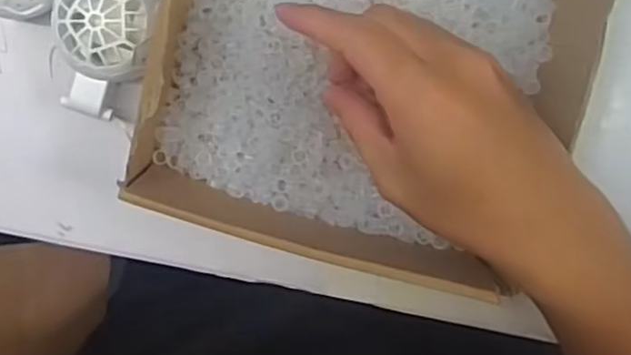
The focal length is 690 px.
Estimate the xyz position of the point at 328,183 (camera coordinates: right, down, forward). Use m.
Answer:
(0.006, 0.003, 0.395)

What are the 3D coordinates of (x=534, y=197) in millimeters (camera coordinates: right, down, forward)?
(91, 7, 305)

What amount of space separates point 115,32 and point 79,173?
107 millimetres

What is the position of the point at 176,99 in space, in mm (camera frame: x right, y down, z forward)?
(-80, -45, 385)

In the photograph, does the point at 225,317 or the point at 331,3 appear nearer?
the point at 331,3

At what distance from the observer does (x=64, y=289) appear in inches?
19.76

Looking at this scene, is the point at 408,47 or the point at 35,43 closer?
the point at 408,47

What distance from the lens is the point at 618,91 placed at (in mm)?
607

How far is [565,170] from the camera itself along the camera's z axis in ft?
1.05

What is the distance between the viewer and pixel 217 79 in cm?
37.9

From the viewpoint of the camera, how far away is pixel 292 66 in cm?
38.3

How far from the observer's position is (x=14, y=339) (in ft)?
1.55

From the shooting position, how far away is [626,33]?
1.922ft

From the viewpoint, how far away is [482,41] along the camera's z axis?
38.2 centimetres

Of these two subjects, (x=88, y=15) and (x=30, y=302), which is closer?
(x=88, y=15)

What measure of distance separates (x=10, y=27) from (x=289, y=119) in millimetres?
175

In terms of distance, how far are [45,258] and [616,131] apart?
1.578 ft

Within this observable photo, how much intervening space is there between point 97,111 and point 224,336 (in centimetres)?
19.5

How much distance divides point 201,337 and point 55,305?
114 millimetres

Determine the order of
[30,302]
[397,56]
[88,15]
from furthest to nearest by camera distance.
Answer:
1. [30,302]
2. [88,15]
3. [397,56]

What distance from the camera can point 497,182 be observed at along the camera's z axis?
29.8cm

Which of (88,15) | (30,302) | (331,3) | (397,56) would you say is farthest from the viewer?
(30,302)

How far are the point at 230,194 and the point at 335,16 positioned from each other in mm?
128
